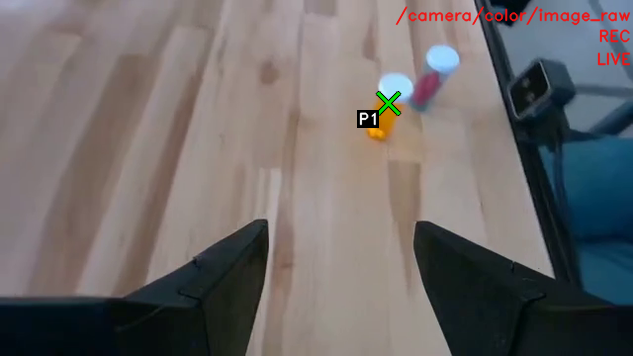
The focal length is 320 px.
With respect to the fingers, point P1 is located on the right.
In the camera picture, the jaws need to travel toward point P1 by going up.
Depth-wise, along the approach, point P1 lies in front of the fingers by 16.8 centimeters.
